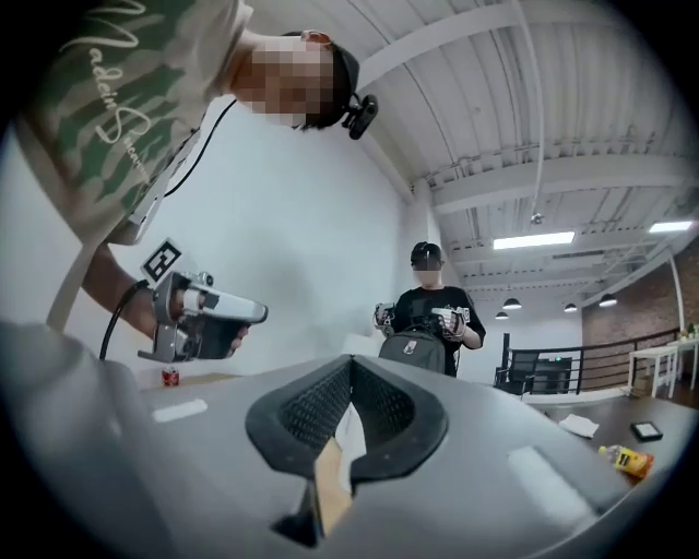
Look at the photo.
### Camera-to-point at column 345, row 214 range in mm?
1009 mm

### In this image, which is closer: the point at column 401, row 216 or the point at column 424, row 285?
the point at column 424, row 285

### Need depth of the point at column 434, row 273 from the camera. Report lengths in mm.
854 mm

### Are the camera and the point at column 276, row 359 more than 500 mm apart?
yep

### For the log: distance between the point at column 473, row 169 and the point at column 401, row 216 in mm?
1099 mm

### Tell me which of the point at column 216, row 230 and the point at column 473, row 169 sits nearer to the lens.
the point at column 216, row 230

